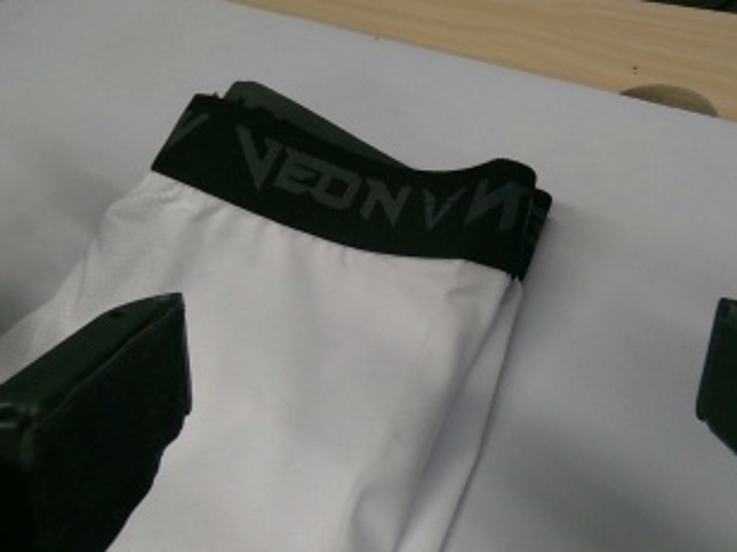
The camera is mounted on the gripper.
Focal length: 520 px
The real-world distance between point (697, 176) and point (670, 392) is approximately 8.5 cm.
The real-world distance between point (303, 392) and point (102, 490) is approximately 11.2 cm.
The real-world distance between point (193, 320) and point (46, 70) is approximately 29.0 cm.
